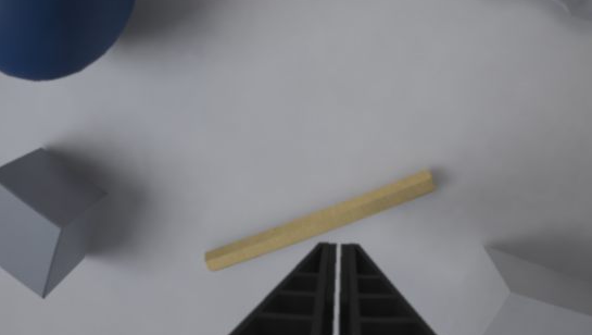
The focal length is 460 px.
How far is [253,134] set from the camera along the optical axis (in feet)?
0.49

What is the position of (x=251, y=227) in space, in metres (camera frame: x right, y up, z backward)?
(-0.016, -0.021, -0.160)

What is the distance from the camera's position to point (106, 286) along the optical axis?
0.18 metres

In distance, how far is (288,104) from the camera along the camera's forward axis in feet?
0.48

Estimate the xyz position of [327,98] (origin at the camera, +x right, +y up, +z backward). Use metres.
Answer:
(0.010, 0.022, -0.144)

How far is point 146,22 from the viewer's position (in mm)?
143

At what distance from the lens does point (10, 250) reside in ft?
0.45

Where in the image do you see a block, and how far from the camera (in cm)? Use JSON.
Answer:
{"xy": [38, 219], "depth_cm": 13.1}

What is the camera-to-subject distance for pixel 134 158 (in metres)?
0.16

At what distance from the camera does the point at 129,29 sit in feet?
0.47

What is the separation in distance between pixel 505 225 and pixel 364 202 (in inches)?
2.09

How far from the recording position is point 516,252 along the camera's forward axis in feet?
0.51
